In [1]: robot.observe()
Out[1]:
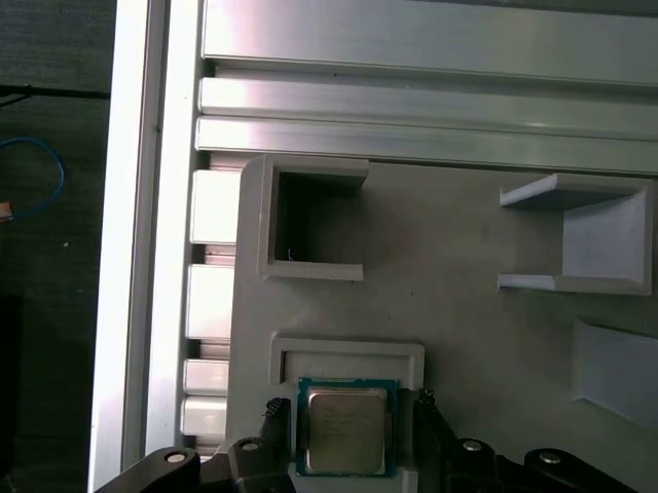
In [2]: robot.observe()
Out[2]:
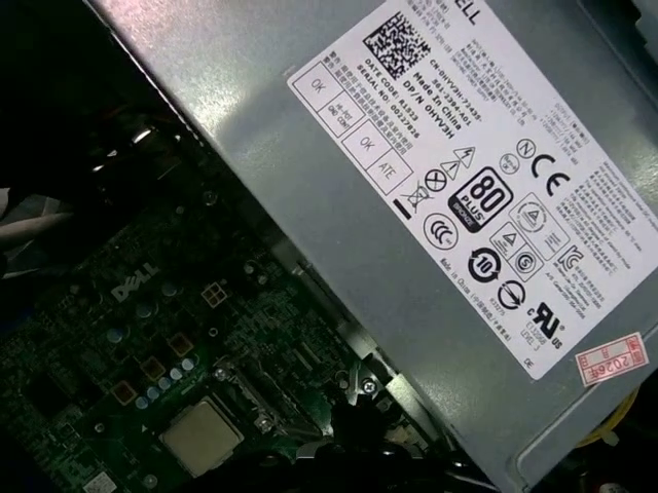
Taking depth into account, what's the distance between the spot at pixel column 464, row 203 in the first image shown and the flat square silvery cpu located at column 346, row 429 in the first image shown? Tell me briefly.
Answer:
roughly 10.1 centimeters
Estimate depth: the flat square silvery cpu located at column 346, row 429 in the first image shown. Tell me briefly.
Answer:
I'd estimate 15.0 centimeters.
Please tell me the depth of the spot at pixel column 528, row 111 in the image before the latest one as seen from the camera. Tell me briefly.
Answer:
Maybe 17.8 centimeters.
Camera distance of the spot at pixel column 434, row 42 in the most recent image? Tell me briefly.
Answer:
8.1 centimeters from the camera.
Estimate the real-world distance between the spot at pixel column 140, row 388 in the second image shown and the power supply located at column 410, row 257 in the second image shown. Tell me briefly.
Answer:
About 18.6 centimeters.
